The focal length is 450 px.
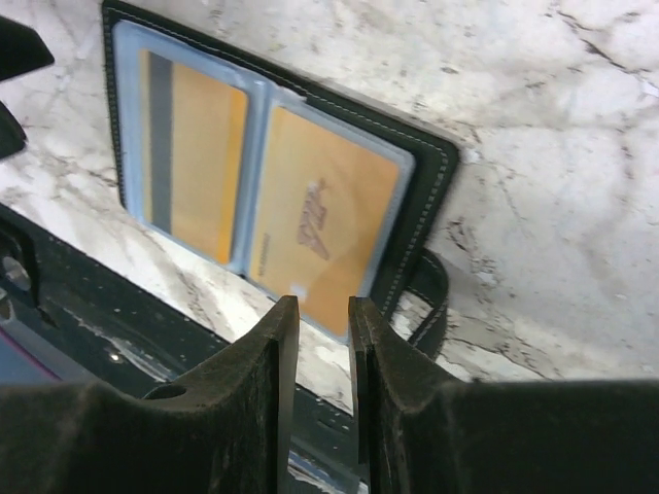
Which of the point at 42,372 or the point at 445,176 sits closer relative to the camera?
the point at 445,176

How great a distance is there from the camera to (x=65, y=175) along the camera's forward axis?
10.54 inches

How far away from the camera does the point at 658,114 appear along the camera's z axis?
11.4cm

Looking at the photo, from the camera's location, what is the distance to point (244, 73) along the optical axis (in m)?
0.165

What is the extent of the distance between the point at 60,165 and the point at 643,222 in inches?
11.41

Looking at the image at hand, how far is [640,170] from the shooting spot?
0.121 m

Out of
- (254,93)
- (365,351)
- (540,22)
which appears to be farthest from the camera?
(254,93)

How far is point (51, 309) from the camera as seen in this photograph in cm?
35.4

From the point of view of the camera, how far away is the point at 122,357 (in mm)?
328

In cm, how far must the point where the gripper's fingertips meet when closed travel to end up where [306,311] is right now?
5.3

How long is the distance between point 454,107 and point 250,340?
0.311 ft

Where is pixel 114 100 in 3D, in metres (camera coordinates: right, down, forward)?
(-0.096, -0.066, 0.202)

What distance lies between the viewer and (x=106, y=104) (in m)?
0.222

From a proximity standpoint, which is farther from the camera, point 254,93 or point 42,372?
point 42,372

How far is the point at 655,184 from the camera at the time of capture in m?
0.121

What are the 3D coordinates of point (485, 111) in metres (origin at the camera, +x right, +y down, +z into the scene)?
(0.048, -0.042, 0.135)

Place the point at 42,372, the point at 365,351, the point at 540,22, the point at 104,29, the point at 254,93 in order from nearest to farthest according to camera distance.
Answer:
1. the point at 365,351
2. the point at 540,22
3. the point at 254,93
4. the point at 104,29
5. the point at 42,372

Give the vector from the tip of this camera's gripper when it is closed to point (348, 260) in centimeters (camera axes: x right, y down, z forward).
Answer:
(0.9, -1.4, 2.6)

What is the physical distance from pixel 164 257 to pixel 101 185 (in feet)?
0.176

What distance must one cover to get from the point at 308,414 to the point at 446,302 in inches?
5.01

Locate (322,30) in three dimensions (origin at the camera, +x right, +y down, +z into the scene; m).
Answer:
(-0.002, -0.073, 0.150)

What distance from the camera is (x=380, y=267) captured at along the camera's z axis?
0.169 m

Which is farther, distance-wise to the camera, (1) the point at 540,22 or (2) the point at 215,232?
(2) the point at 215,232

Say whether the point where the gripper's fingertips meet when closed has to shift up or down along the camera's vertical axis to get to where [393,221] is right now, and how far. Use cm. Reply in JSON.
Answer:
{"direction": "up", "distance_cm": 2.8}

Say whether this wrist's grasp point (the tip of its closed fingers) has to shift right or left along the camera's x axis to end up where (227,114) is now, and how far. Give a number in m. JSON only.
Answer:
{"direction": "left", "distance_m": 0.038}

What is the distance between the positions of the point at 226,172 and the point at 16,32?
8.2 centimetres

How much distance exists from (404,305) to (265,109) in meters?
0.094
